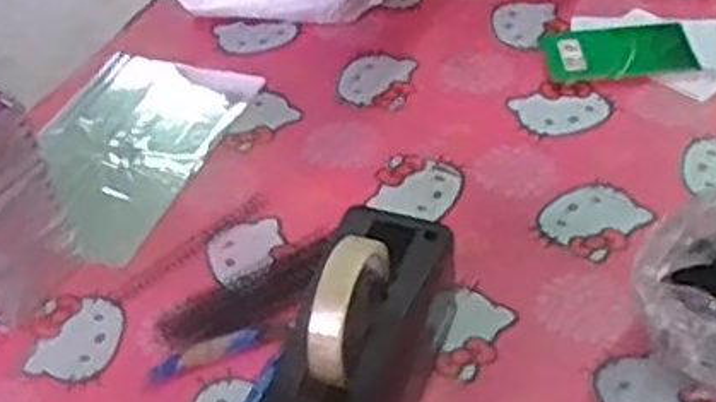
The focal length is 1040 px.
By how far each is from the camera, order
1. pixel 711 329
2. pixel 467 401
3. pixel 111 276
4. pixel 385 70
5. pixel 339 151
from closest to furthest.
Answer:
pixel 711 329 < pixel 467 401 < pixel 111 276 < pixel 339 151 < pixel 385 70

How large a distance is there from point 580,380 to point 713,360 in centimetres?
12.2

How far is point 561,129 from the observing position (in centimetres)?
91.9

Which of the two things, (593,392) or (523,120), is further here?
(523,120)

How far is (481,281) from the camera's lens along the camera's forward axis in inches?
30.86

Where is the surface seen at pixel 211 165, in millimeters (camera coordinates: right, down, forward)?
(-129, -31, 905)

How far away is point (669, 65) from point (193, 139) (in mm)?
441

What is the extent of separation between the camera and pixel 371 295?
0.654 metres

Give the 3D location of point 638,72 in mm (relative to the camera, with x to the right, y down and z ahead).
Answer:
(256, -118, 964)

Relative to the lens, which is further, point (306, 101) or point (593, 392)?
point (306, 101)

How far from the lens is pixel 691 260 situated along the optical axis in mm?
666

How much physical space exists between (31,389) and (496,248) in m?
0.362

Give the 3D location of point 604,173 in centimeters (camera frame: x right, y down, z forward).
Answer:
(20.2, -2.3, 86.5)

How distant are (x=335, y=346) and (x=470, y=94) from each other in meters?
0.403

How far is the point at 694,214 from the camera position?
0.677 metres

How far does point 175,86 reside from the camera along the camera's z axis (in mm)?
1018

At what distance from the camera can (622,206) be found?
2.733 feet

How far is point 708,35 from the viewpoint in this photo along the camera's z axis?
989mm

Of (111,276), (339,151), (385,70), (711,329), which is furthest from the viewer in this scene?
(385,70)

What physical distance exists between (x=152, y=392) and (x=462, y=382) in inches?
8.57

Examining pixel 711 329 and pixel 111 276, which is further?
pixel 111 276

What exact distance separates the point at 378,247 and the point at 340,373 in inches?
3.35

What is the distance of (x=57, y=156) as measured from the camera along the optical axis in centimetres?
92.3
